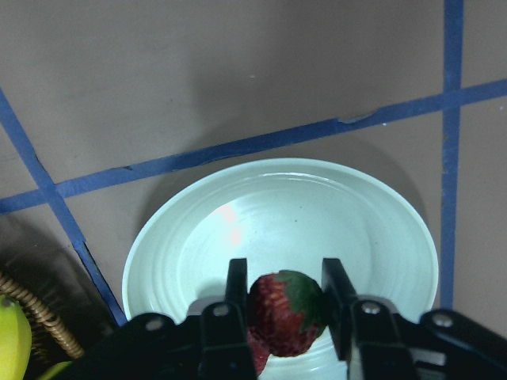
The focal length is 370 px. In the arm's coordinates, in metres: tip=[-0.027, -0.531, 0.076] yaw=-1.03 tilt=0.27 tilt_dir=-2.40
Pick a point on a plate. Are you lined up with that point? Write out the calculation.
Plate: pixel (279, 213)
Spot straight below the gripper: (286, 278)
Error right in the image ≈ 0.002 m
Error up in the image ≈ -0.008 m (measured parallel to the ground, though from here the point appears above the landing spot)
Image right, in the arm's axes = (cos(yaw), sin(yaw)) = (cos(-1.03), sin(-1.03)) = (0.515, -0.857)
Image up, in the arm's axes = (-sin(yaw), cos(yaw)) = (0.857, 0.515)
Move = error right × image right + error up × image up = 0.002 × (0.515, -0.857) + (-0.008) × (0.857, 0.515) = (-0.006, -0.006) m
Target = tip + move = (-0.027, -0.531) + (-0.006, -0.006) = (-0.033, -0.537) m
Distance to move = √((-0.006)² + (-0.006)²) = 0.008 m
Lined up (within 0.02 m)? 0.008 < 0.02, so yes
